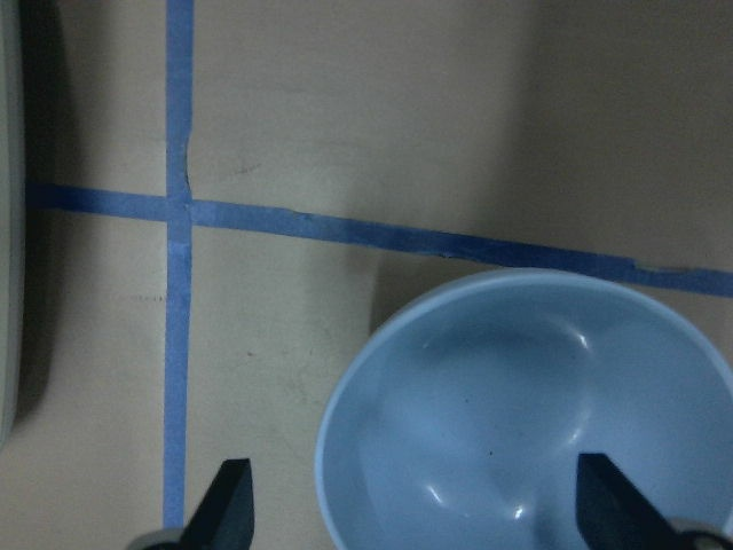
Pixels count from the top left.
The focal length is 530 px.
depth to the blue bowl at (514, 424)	211 mm
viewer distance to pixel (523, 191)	196 mm
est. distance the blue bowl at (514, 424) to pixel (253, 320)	113 mm
